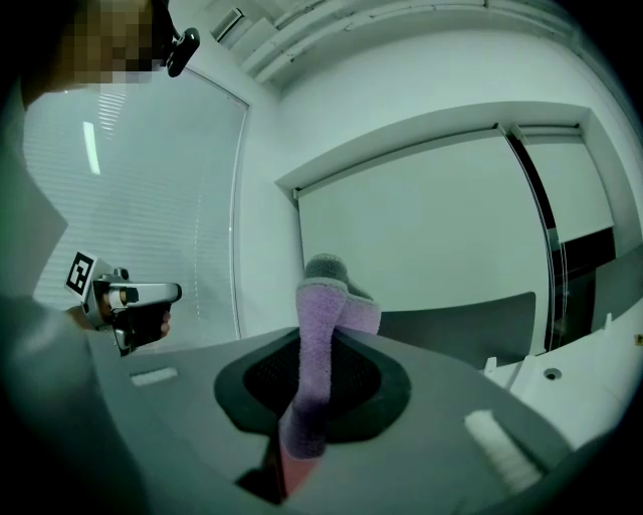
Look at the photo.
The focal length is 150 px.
Question: What distance is pixel x=436, y=178 from the camera at?
Answer: 581 mm

Question: In this picture, how far from the camera is pixel x=280, y=233?
Answer: 889 mm

Question: At what distance from the camera does pixel x=248, y=193 appear?
Answer: 734 mm

Question: So is pixel x=323, y=222 further from the camera than 600 mm, would you say?
Answer: Yes

Question: Find the distance between pixel x=200, y=307 and the camera.
Answer: 488 mm

Question: How far into the scene is pixel x=333, y=310, counting from the camera?
Answer: 95 mm

Question: Distance of pixel x=332, y=138 from the lens?
Answer: 732 mm

Question: How far would I have to move to get from pixel x=280, y=233 to pixel x=436, y=178 in a straight line?
Answer: 885 mm

